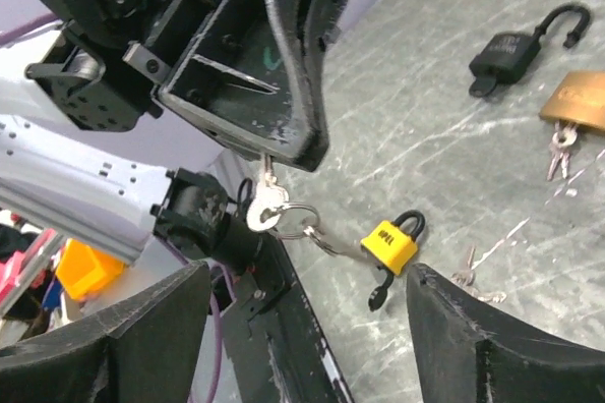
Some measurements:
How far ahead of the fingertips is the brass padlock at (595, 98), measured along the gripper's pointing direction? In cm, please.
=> 22.8 centimeters
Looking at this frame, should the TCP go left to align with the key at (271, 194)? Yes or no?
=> yes
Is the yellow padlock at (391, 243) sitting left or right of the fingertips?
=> right
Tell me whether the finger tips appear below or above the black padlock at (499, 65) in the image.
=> below
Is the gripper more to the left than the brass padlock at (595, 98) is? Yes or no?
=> yes
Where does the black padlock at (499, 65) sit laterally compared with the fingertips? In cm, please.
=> 17.8 centimeters right
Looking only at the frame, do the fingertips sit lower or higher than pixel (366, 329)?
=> higher
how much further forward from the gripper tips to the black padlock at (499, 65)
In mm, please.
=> 316 millimeters
